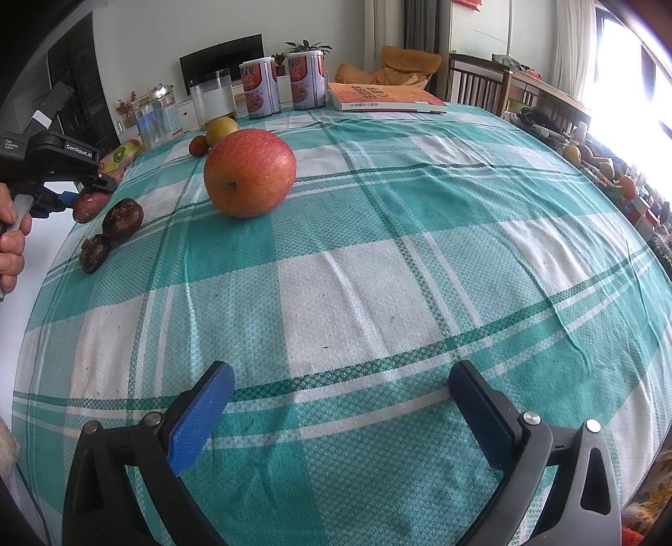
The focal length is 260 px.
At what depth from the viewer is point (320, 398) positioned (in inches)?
4.16

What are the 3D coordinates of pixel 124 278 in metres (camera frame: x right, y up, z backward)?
(-0.174, 0.009, -0.155)

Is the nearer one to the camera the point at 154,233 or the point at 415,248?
the point at 415,248

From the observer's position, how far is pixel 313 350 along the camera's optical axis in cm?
12.0

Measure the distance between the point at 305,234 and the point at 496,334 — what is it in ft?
0.441

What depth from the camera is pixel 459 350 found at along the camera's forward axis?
11.7cm

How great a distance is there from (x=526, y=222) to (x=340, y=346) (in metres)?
0.192

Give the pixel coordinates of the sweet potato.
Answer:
(86, 206)

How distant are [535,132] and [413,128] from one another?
1.705 ft

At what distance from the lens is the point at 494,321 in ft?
0.410

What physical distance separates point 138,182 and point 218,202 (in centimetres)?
25.4

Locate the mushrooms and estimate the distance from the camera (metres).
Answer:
(122, 218), 0.172 metres

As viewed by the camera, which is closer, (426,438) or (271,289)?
(426,438)

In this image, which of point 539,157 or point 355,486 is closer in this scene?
point 355,486

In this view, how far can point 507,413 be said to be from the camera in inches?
2.49

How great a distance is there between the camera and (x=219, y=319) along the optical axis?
0.131 meters

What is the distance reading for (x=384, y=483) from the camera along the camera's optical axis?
0.267ft

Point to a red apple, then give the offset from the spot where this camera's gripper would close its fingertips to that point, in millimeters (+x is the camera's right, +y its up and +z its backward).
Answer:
[250,172], offset (-59, 112, -18)

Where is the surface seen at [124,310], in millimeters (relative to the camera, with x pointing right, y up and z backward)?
(-153, -15, -136)

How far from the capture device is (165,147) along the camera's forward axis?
358 mm
